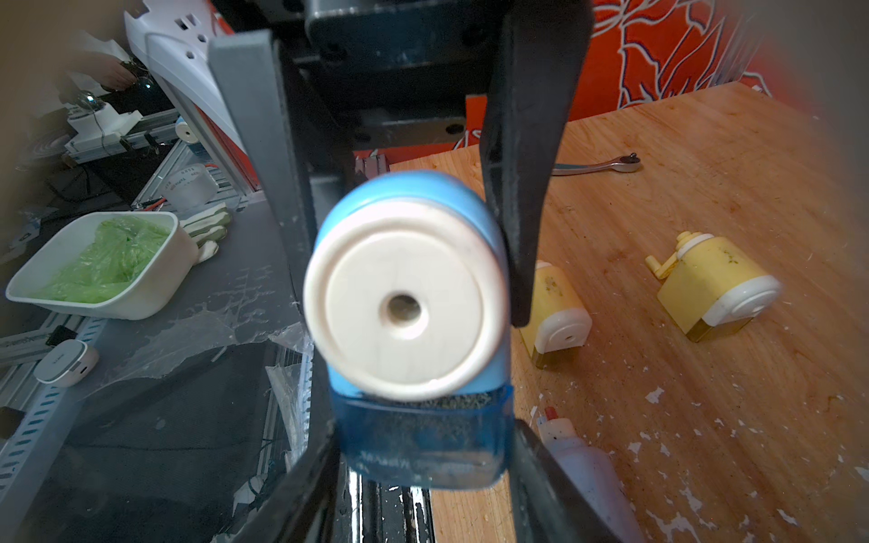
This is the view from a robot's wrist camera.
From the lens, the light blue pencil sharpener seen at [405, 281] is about 7 cm away.
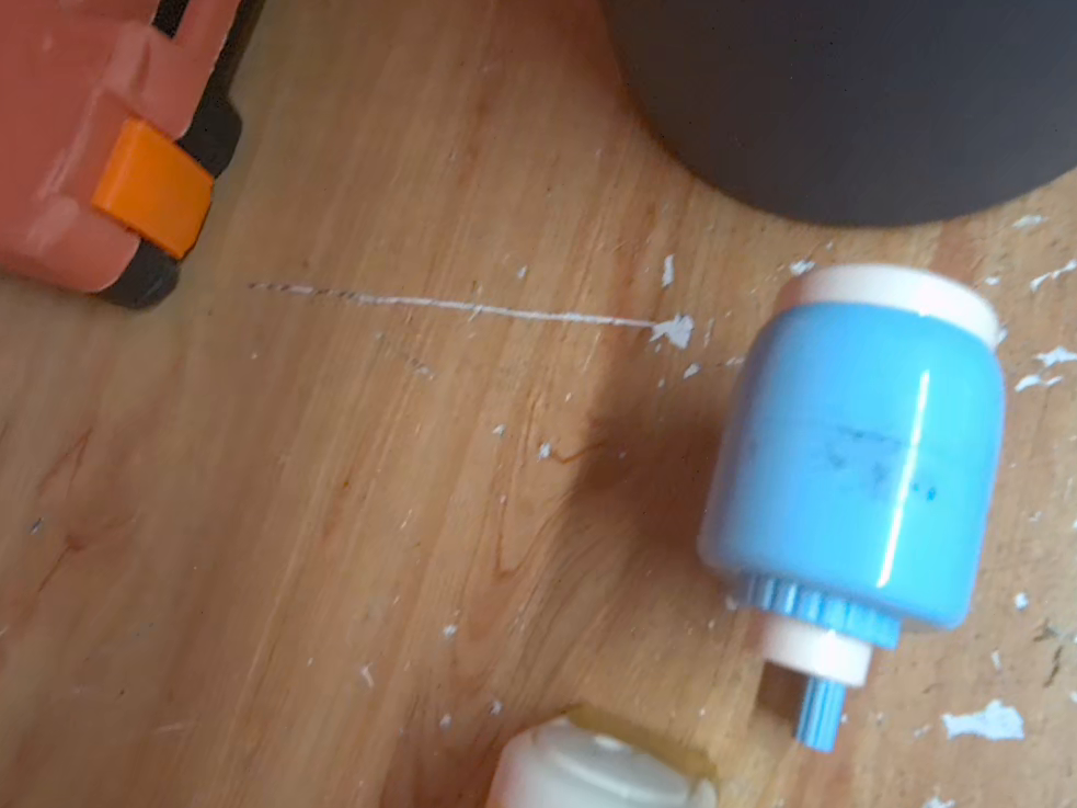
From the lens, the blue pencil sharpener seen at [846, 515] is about 14 cm away.
